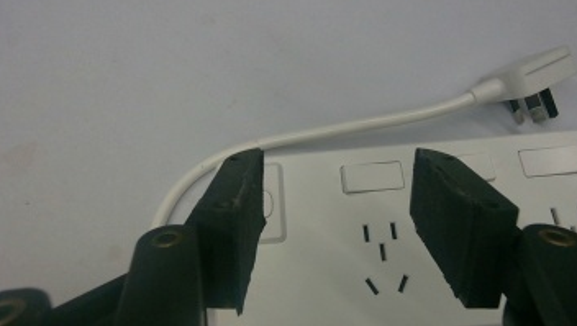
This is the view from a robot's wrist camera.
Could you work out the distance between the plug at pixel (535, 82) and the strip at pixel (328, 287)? Around 5.6 inches.
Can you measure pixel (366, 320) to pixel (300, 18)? Around 7.4 inches.
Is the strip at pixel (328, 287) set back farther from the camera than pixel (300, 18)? No.
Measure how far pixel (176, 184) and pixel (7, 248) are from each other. Around 3.9 inches.
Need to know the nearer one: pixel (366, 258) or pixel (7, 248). Pixel (366, 258).
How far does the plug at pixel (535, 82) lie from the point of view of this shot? Around 6.7 inches.
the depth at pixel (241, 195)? Around 3.1 inches.
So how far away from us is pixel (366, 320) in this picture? Around 6.0 inches.
